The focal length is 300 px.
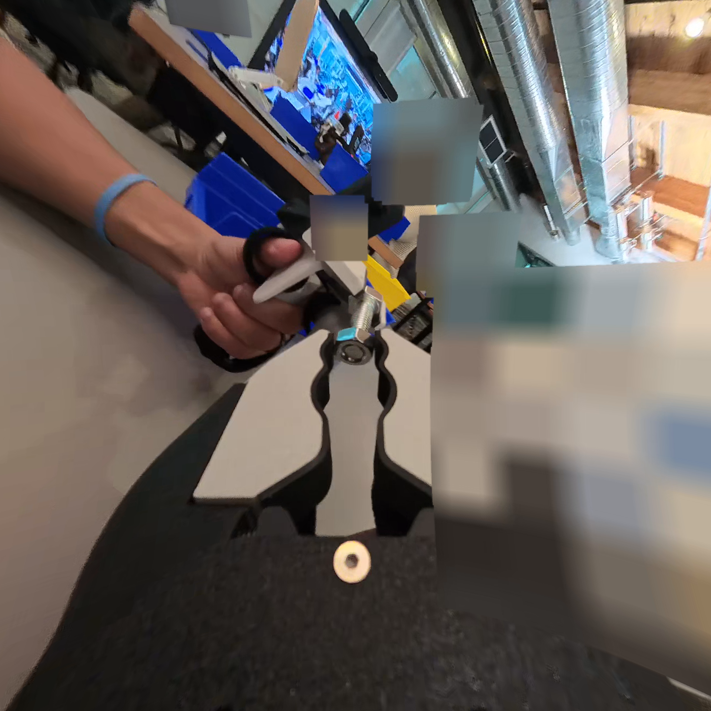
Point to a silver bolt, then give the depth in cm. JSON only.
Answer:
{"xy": [363, 313], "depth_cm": 14.0}

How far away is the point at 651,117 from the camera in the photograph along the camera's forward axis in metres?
2.740

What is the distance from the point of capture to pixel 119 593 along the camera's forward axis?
0.160 feet

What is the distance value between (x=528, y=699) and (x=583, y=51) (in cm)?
378.7

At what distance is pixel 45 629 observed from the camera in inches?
4.68

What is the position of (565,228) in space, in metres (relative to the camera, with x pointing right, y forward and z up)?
(3.307, 4.703, 2.000)

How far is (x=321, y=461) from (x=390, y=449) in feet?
0.056

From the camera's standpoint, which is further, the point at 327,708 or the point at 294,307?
the point at 294,307

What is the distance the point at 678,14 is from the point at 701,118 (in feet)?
2.530

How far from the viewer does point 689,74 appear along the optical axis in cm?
249.7

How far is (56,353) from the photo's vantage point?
0.190 metres

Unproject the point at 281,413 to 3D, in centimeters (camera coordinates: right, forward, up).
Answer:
(-2.1, 8.3, -1.6)

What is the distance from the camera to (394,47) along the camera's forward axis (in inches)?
150.12

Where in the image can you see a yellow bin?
(384, 284)

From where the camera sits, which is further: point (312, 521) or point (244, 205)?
point (244, 205)

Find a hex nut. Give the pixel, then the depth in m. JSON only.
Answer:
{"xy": [351, 334], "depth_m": 0.128}

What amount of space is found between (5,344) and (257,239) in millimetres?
158

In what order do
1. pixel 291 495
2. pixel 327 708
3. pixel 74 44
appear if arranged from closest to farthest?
1. pixel 327 708
2. pixel 291 495
3. pixel 74 44

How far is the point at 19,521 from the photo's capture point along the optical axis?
0.436 ft

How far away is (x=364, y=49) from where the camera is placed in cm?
295.8
